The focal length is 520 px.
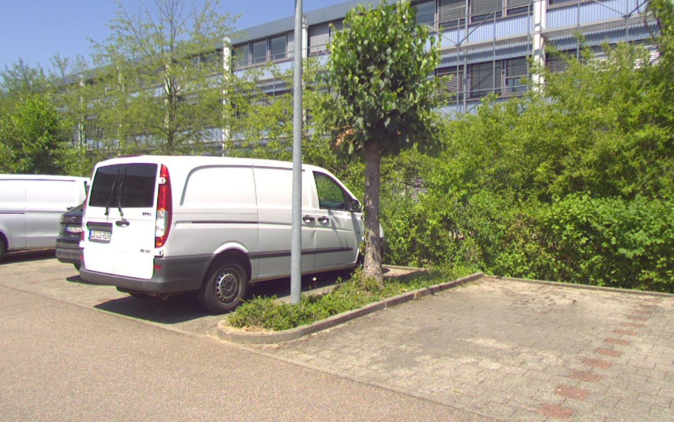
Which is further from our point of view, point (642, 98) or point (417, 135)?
point (642, 98)

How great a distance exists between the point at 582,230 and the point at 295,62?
5.17 metres

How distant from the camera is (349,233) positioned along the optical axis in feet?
27.2

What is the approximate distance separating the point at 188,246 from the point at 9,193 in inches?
295

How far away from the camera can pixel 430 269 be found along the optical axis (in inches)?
368

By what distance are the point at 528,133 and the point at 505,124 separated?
0.78m

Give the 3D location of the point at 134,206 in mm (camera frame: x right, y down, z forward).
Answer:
(-2310, -48, 5939)

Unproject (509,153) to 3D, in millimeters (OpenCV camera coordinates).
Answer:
(3411, -1103, 10211)

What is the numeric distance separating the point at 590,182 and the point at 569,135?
0.85m

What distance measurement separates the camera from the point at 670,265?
23.9ft

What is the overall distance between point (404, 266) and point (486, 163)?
2797 millimetres

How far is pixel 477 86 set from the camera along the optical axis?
27.1m

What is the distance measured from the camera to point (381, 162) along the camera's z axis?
6959 millimetres

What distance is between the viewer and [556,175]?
29.5ft

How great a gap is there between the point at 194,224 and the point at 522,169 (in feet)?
21.1

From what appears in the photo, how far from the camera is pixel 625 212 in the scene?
7.60 m

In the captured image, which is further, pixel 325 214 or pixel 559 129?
pixel 559 129

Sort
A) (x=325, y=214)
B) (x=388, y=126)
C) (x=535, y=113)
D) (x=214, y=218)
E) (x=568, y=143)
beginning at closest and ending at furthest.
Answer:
(x=214, y=218), (x=388, y=126), (x=325, y=214), (x=568, y=143), (x=535, y=113)

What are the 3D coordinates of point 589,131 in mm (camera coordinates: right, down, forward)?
(4118, -1267, 8412)

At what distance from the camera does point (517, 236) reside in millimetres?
8709

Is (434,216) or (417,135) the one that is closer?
(417,135)

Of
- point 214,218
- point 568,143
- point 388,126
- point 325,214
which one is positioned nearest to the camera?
point 214,218

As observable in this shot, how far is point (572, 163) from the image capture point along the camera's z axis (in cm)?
835
